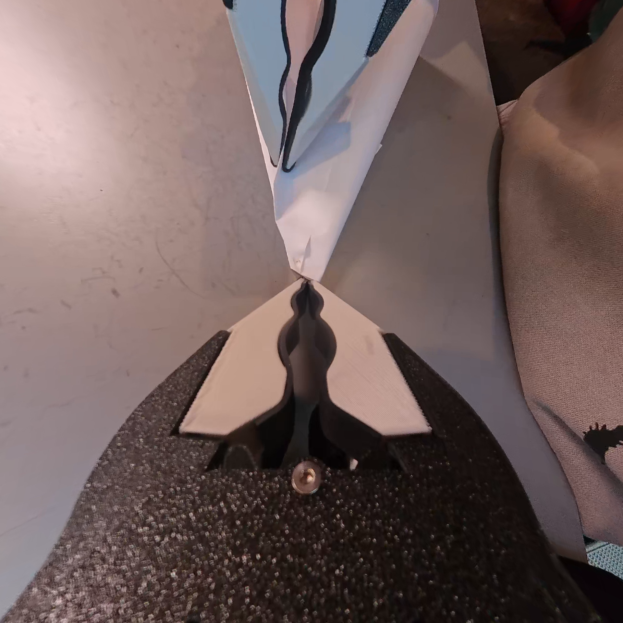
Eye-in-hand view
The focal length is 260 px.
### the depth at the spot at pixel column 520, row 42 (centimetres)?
130.6

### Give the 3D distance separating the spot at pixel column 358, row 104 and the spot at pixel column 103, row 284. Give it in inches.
7.4

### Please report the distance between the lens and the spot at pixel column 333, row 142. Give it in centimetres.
16.7

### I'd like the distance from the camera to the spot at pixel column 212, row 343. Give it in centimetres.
9.1

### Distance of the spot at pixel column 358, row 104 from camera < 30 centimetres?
yes

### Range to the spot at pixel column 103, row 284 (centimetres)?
13.3

